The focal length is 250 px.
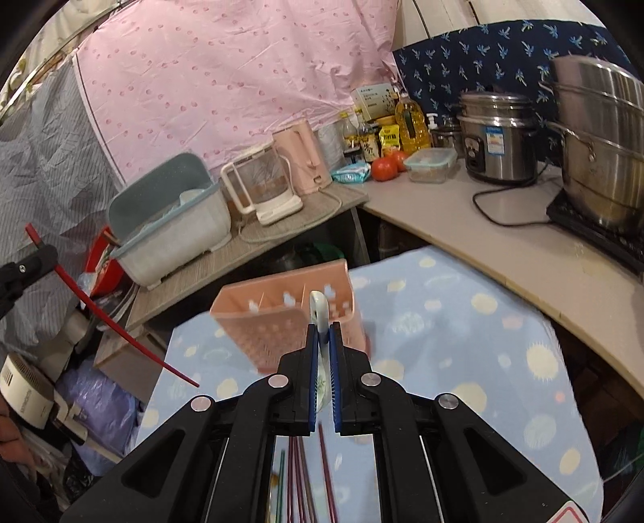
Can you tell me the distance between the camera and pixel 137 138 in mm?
617

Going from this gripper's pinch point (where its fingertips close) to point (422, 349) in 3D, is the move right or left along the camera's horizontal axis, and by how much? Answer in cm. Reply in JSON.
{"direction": "right", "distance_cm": 14.1}

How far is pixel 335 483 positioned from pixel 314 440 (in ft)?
0.222

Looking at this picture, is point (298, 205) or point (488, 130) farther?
point (298, 205)

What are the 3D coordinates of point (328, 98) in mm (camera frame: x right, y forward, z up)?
(18, 875, 727)

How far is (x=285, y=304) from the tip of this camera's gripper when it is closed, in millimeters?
234

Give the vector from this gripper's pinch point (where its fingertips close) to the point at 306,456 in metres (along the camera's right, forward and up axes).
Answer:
(-0.024, 0.122, -0.199)

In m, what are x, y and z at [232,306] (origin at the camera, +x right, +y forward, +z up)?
(-0.137, 0.354, -0.053)

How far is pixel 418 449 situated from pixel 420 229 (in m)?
0.515

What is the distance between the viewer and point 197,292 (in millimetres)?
657

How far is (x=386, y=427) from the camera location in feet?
0.173

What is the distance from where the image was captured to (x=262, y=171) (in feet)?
2.244

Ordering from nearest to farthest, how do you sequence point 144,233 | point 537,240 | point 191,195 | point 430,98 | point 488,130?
point 537,240
point 488,130
point 144,233
point 191,195
point 430,98

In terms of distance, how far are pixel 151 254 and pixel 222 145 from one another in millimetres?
469

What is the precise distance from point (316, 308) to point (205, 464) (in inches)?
3.75

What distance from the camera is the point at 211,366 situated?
0.425m

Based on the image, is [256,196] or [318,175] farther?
[318,175]

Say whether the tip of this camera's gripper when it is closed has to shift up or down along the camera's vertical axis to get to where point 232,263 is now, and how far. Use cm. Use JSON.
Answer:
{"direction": "up", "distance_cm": 5.6}

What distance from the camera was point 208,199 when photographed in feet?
2.035

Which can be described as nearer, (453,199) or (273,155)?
(453,199)

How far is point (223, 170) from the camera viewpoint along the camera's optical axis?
660 millimetres

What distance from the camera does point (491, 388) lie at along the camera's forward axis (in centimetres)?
23.7

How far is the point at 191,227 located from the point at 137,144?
452 mm

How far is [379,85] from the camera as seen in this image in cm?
91.3

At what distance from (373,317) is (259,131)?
0.802 m

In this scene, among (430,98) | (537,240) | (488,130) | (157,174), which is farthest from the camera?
(430,98)

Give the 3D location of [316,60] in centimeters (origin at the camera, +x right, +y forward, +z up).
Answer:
(-3.2, 76.7, 87.8)
